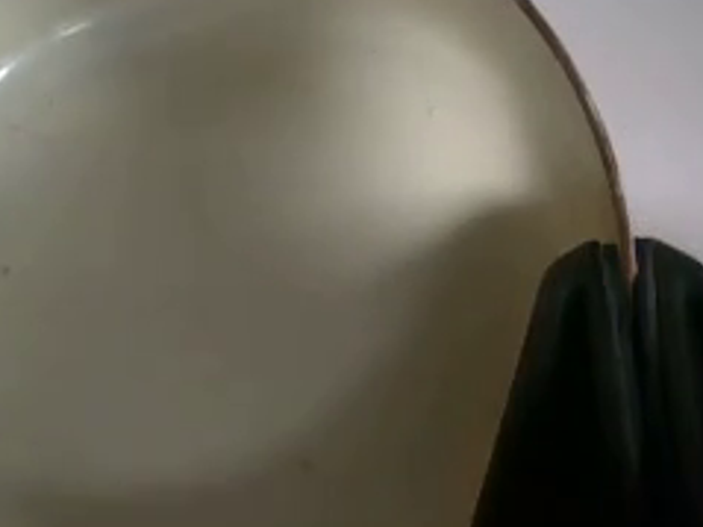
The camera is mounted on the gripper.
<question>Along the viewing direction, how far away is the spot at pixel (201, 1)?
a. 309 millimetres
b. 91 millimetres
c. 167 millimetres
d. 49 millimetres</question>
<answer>c. 167 millimetres</answer>
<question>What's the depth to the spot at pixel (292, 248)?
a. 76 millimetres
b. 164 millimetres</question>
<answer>b. 164 millimetres</answer>
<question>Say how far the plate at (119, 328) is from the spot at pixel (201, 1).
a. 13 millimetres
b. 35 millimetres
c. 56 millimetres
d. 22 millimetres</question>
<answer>c. 56 millimetres</answer>
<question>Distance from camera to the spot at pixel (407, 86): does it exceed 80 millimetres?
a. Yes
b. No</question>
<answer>a. Yes</answer>
